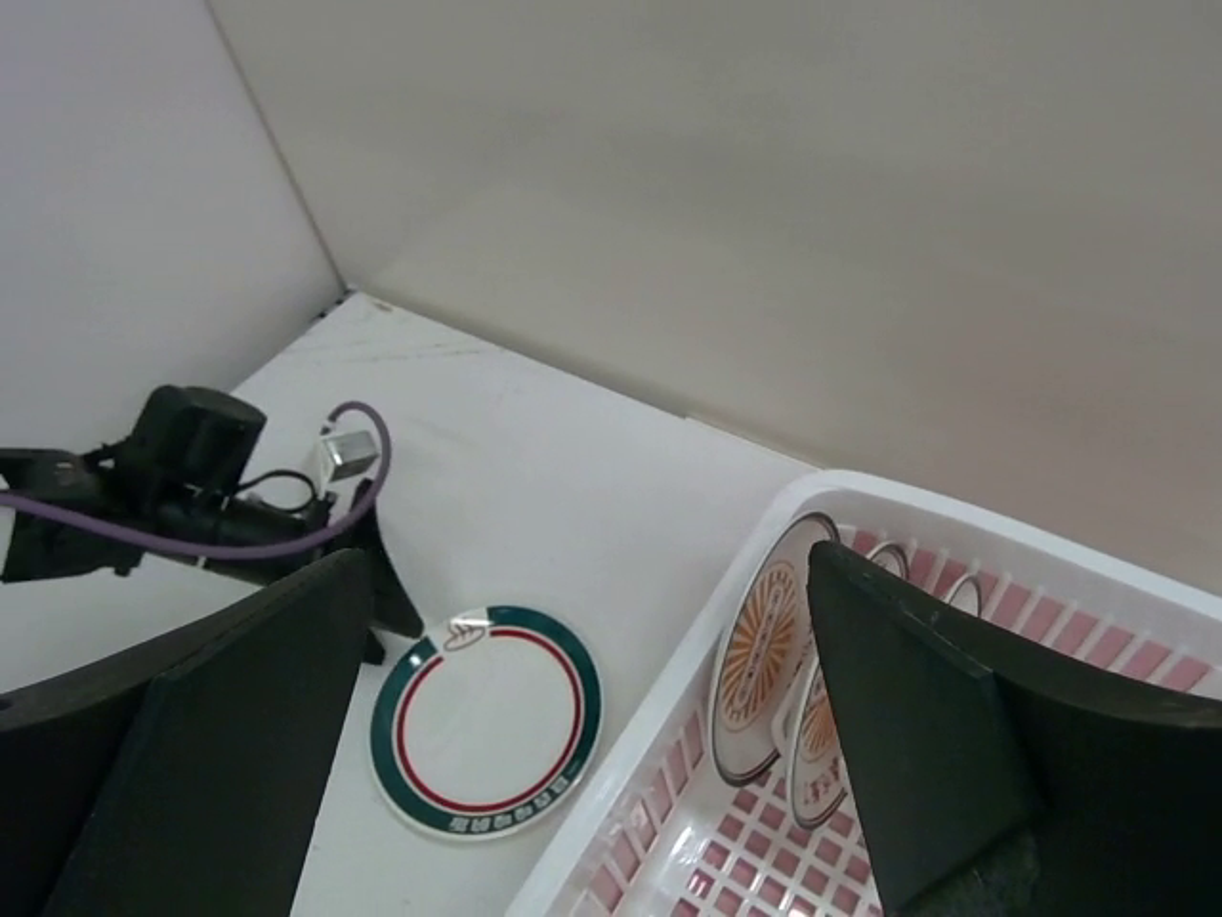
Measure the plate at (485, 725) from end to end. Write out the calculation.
Real span ≈ 17.7 cm
Edge pixels: (486, 608), (486, 837)
Span in pixels = 837 − 608 = 229 px
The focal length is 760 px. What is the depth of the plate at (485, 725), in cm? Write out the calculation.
Depth = focal length × real span ÷ span in pixels = 760 × 17.7 ÷ 229 = 58.7 cm
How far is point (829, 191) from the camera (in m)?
0.500
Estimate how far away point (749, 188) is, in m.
0.534
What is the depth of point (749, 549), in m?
0.476
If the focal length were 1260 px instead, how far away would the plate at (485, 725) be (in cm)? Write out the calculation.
Depth = focal length × real span ÷ span in pixels = 1260 × 17.7 ÷ 229 = 97.4 cm
